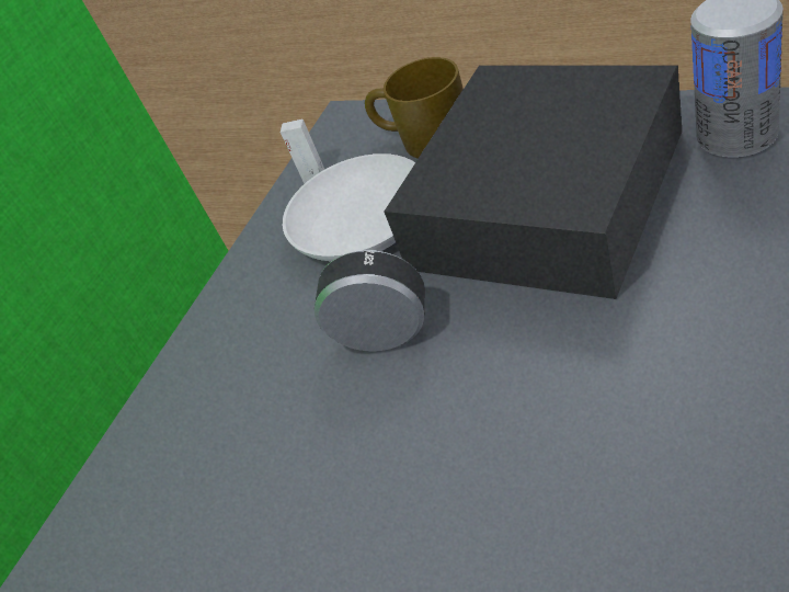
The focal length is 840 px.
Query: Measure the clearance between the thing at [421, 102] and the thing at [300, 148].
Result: 2.7in.
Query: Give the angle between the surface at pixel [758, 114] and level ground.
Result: 90 degrees.
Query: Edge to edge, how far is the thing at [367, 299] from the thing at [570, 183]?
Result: 1.7in.
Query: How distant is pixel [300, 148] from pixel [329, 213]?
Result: 2.7in.
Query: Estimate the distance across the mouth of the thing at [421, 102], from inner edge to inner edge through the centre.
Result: 2.8in.
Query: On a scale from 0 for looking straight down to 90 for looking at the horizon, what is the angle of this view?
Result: 47 degrees.
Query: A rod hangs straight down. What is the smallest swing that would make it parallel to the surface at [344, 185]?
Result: 50 degrees.
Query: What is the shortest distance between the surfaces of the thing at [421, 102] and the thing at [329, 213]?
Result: 1.0in.
